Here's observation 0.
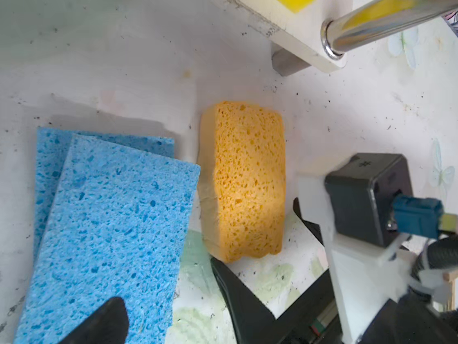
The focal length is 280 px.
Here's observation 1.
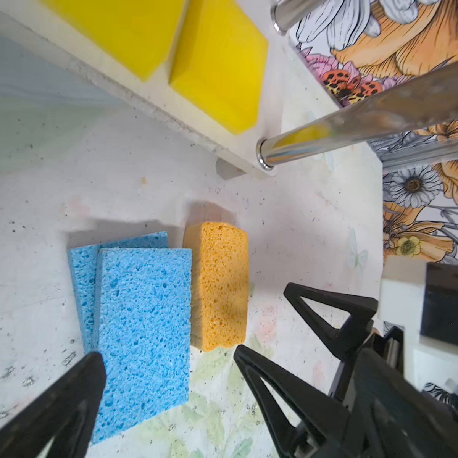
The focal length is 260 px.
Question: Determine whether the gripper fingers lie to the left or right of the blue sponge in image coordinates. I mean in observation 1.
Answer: right

